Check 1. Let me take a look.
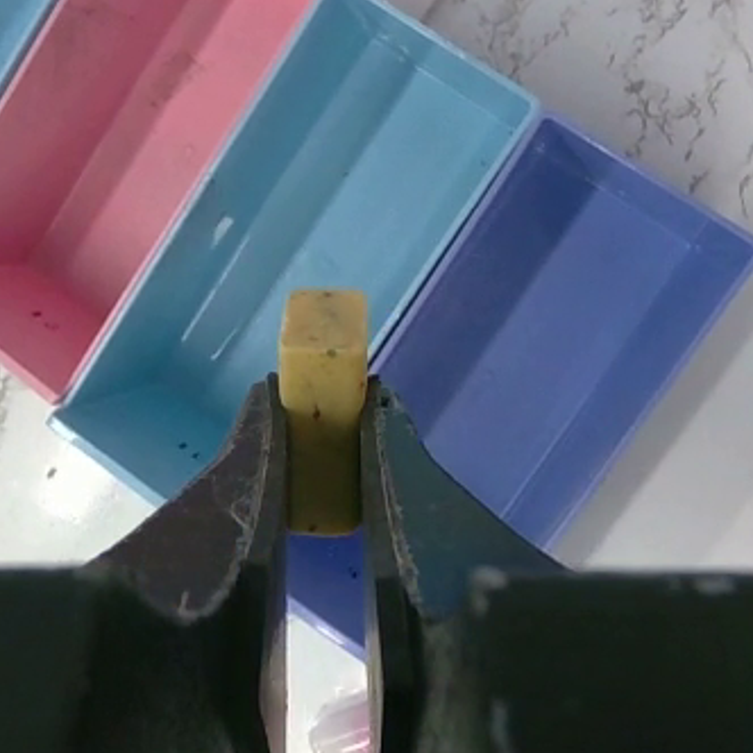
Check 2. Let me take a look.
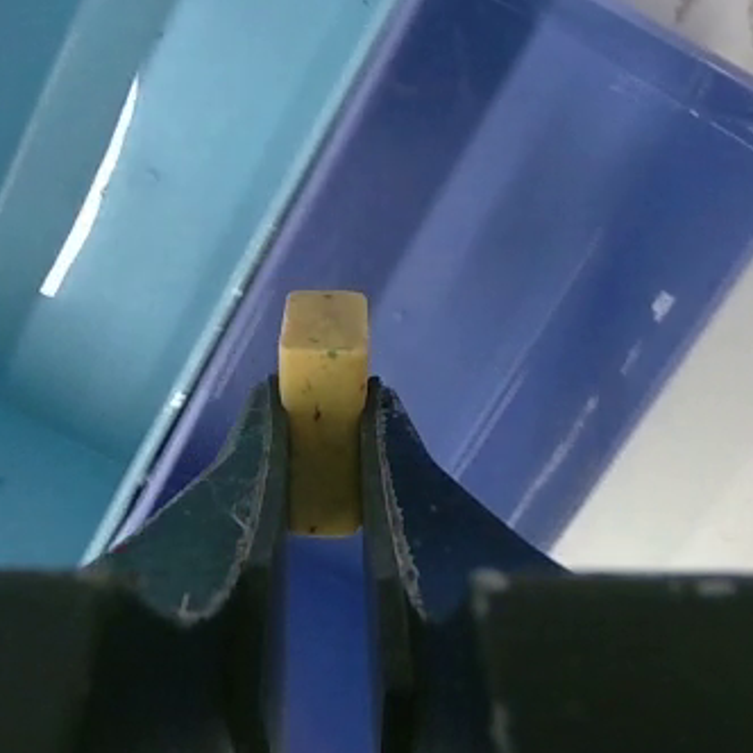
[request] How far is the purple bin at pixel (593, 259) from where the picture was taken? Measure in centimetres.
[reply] 22
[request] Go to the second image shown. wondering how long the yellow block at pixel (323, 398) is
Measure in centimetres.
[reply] 4
